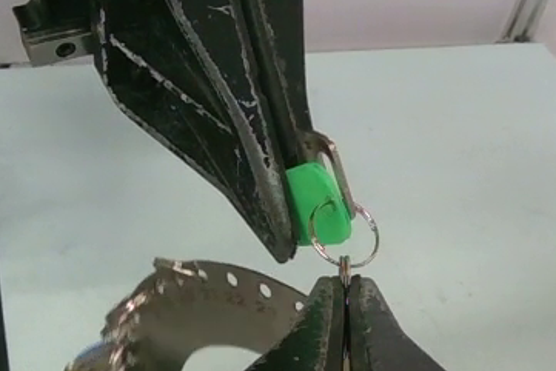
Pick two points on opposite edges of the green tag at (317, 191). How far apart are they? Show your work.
Actual size ~ 2.3 cm
Opposite edges: (312, 161), (328, 244)
Size in the image = sqrt((328 - 312)**2 + (244 - 161)**2) = 85 px
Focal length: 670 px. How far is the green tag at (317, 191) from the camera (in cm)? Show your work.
Distance from the camera = focal length * actual size / size in the image = 670 * 2.3 / 85 = 18.1 cm
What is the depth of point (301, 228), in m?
0.179
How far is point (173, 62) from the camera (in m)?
0.184
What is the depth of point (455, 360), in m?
0.520
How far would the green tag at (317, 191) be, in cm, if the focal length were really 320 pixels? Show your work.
Distance from the camera = focal length * actual size / size in the image = 320 * 2.3 / 85 = 8.7 cm
